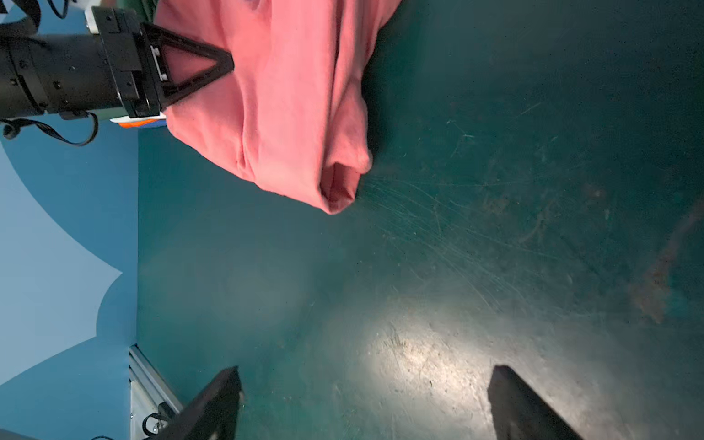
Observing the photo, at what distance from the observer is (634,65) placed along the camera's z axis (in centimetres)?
14.2

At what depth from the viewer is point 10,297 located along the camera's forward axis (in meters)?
0.57

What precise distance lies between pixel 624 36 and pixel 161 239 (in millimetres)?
645

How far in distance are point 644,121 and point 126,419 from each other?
99.4 centimetres

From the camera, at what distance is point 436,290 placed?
21.3 centimetres

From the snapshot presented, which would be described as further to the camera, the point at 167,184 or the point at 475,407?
the point at 167,184

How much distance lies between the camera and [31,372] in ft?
1.98

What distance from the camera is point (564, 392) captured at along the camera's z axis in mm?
166

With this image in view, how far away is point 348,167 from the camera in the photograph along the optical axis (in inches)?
9.62

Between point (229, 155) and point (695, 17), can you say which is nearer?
point (695, 17)

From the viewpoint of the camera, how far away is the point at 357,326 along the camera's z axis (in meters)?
0.26

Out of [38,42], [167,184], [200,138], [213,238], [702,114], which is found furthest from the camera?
[167,184]

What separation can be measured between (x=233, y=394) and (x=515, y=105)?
0.627 ft

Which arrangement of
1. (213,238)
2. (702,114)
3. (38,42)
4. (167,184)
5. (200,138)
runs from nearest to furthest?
1. (702,114)
2. (38,42)
3. (200,138)
4. (213,238)
5. (167,184)

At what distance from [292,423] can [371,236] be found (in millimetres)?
218

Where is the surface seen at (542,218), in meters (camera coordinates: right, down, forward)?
(0.107, -0.001, 0.170)

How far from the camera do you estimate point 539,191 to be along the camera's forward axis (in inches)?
6.70

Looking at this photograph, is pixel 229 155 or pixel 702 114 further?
pixel 229 155

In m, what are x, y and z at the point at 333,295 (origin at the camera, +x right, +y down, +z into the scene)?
(-0.016, 0.063, 0.280)

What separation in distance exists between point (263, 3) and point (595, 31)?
0.24 m

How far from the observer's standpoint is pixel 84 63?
0.24 m

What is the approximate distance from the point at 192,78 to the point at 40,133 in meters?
0.50

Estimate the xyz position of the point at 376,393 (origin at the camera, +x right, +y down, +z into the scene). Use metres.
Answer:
(0.020, 0.131, 0.251)
